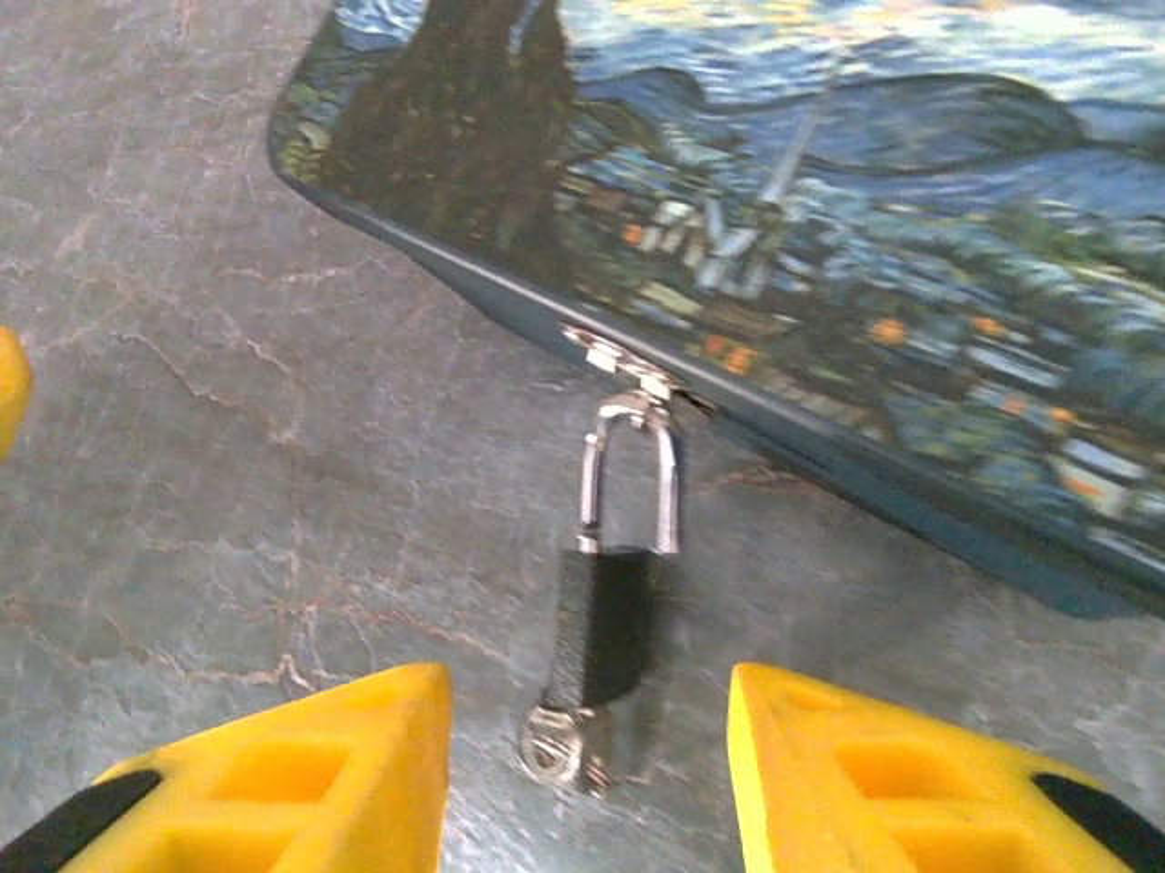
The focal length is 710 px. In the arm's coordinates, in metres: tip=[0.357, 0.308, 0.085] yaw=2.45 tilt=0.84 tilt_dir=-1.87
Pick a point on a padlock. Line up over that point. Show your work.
Padlock: at (610, 628)
Spot straight below the gripper: (712, 680)
Gap right in the image ≈ -0.014 m
Gap up in the image ≈ 0.011 m
Image right, in the arm's axes = (cos(yaw), sin(yaw)) = (cos(2.45), sin(2.45)) = (-0.770, 0.638)
Image up, in the arm's axes = (-sin(yaw), cos(yaw)) = (-0.638, -0.770)
Move = gap right × image right + gap up × image up = -0.014 × (-0.770, 0.638) + 0.011 × (-0.638, -0.770) = (0.004, -0.017) m
Target = tip + move = (0.357, 0.308) + (0.004, -0.017) = (0.361, 0.291) m
Distance to move = √(0.004² + (-0.017)²) = 0.017 m
Lined up already (within 0.02 m)? 0.017 < 0.02, so yes
